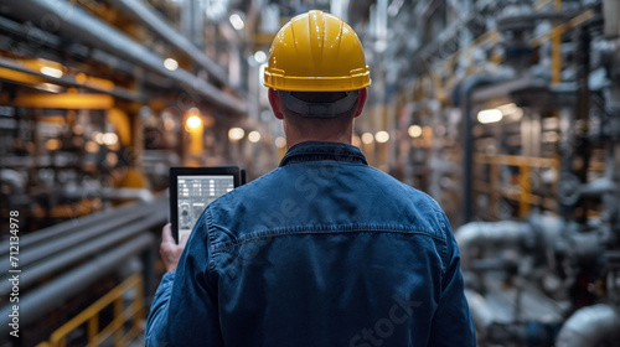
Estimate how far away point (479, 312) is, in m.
4.098
